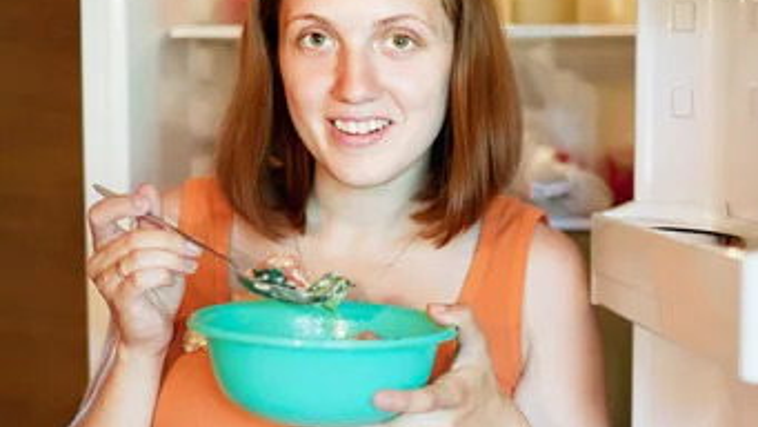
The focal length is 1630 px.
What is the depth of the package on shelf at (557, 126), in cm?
222.9
